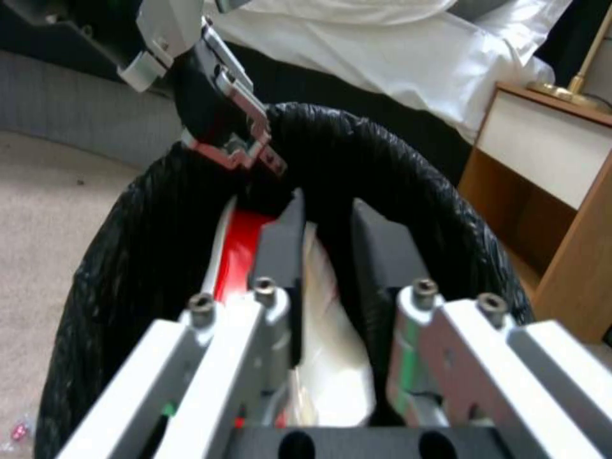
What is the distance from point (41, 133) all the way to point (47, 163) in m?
0.134

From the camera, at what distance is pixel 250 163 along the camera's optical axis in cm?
21.3

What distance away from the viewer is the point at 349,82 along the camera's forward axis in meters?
0.808

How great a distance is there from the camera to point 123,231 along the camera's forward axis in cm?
17.4

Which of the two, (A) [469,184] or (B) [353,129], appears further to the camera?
(A) [469,184]

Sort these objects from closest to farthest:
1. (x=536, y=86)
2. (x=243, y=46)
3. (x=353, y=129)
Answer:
(x=353, y=129)
(x=243, y=46)
(x=536, y=86)

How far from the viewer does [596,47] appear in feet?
2.777

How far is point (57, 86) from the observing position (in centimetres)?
75.6

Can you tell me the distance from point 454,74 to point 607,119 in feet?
1.176

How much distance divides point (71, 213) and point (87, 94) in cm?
27.4

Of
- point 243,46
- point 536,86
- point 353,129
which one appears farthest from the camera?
point 536,86

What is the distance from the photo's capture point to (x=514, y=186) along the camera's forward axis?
1.095m

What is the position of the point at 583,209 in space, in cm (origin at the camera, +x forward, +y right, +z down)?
(69.1, 63.5, -4.3)

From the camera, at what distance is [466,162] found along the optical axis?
3.430 feet

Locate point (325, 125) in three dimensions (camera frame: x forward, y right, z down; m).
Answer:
(0.220, 0.014, -0.058)

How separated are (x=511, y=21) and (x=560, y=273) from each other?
0.599 metres

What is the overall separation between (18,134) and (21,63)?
13.7 cm

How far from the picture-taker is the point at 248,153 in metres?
0.208

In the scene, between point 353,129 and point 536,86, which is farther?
point 536,86

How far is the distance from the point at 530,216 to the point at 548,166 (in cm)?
38.6

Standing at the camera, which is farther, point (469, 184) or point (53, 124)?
point (469, 184)

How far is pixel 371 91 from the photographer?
2.720 feet

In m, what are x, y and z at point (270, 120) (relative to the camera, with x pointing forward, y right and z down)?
(0.218, -0.024, -0.060)
